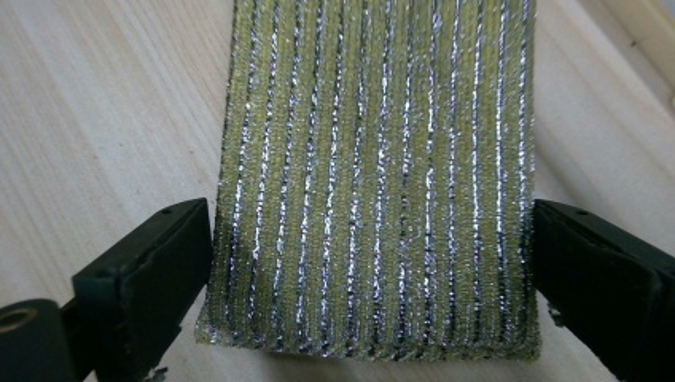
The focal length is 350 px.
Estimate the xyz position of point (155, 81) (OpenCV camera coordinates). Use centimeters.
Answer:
(-6.1, -3.6, 11.5)

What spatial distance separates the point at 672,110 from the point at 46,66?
20.3 centimetres

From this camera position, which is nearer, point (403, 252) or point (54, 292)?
point (403, 252)

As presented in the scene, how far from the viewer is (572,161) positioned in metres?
0.106

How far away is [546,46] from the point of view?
11.0 centimetres

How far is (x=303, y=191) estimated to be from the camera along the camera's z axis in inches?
3.41

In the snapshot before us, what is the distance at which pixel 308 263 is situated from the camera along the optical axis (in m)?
0.084

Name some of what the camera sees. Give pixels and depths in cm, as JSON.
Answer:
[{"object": "sponge", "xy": [374, 174], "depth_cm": 8.7}]

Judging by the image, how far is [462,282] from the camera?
3.25 inches

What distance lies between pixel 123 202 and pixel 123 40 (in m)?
0.056

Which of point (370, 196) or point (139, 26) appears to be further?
point (139, 26)

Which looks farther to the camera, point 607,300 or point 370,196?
point 370,196

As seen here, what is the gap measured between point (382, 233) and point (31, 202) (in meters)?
0.114

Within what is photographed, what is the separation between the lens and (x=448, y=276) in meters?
0.083

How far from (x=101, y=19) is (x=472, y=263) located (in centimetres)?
14.2

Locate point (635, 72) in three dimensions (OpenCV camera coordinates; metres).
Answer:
(0.094, -0.037, 0.108)

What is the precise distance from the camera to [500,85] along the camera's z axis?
0.088 meters

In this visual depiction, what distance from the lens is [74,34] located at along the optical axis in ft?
0.389
